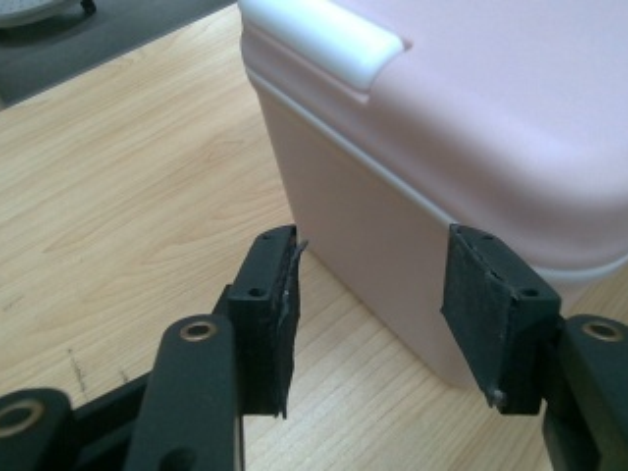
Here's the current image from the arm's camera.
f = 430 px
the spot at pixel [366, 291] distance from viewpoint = 21.9 centimetres
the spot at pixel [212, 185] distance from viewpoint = 30.8 centimetres
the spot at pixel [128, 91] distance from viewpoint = 38.4 centimetres
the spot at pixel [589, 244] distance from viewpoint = 9.0 centimetres
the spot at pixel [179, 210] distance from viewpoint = 29.8 centimetres
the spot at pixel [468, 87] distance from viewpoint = 9.8 centimetres
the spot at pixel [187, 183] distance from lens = 31.3 centimetres
